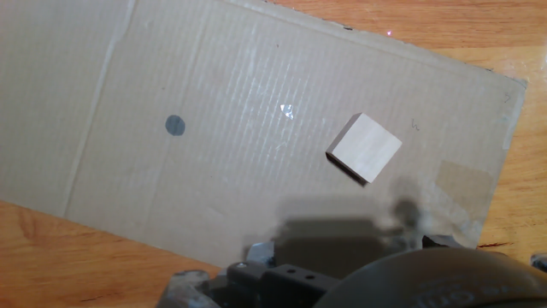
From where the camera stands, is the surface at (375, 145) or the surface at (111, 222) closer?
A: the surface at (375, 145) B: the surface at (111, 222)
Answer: A
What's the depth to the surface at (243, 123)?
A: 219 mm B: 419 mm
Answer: B
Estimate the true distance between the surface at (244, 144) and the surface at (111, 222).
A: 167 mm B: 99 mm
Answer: A
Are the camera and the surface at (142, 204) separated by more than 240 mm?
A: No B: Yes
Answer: B
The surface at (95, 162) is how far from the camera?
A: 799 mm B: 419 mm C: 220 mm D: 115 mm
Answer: B
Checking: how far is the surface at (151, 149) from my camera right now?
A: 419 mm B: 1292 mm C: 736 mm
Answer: A
